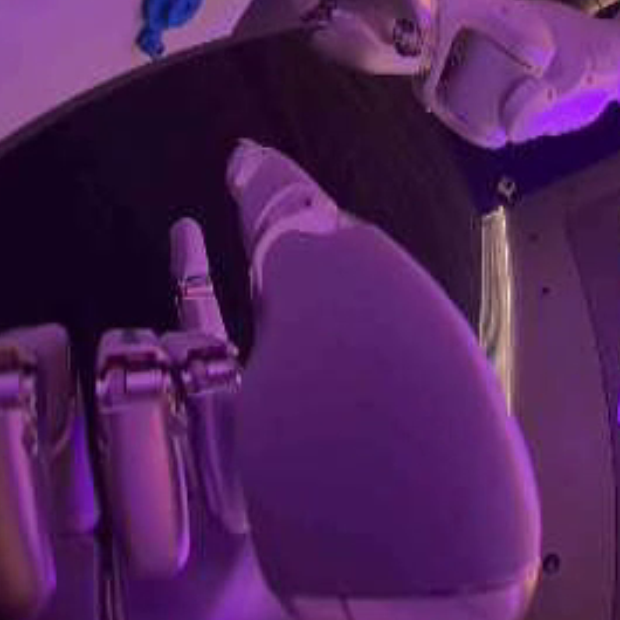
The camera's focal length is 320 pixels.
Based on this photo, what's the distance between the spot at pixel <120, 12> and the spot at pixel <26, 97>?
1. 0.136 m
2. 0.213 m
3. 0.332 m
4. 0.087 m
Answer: 4
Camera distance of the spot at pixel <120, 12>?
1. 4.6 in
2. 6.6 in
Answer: 2
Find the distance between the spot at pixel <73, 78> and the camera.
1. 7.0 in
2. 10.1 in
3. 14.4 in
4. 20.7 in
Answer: 1
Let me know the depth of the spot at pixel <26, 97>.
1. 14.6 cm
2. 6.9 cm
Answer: 1
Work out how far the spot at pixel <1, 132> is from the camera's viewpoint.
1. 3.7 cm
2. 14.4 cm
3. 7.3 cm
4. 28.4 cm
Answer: 2
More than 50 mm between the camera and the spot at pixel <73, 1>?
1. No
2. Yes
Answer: 2
